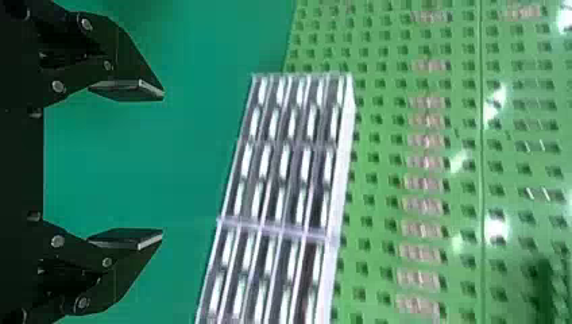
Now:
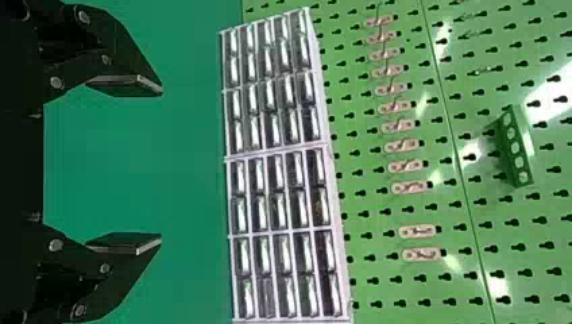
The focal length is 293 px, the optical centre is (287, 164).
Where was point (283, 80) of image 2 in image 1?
[303, 151]
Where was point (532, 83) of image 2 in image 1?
out of view
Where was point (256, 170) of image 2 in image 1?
[247, 245]
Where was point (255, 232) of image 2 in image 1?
[226, 317]
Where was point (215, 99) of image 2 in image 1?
[225, 152]
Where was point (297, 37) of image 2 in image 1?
[330, 106]
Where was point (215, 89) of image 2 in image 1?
[228, 141]
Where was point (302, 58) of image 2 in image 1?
[330, 133]
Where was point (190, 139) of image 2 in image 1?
[179, 203]
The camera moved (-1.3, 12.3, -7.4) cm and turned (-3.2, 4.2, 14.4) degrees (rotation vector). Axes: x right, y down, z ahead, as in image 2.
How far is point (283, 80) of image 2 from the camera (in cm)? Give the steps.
Same point in image 1: (303, 151)
Lens distortion: small
Without the rotation = (303, 151) rotated by (3.2, -4.2, -14.4) degrees = (276, 134)
Parallax in y = 134 - 80 = 54 px
Pixels from centre = 134 - 164 = -30 px
Depth = (focal length * move down - pixels from centre * move ahead) / parallax = (293 * 12.3 - (-30) * (-7.4)) / 54 = (3603.9 - 222) / 54 = 3381.9 / 54 = 62.6 cm
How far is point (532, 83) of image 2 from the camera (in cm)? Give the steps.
Same point in image 1: out of view, so can't triangulate
Depth by eye: about 64.9 cm
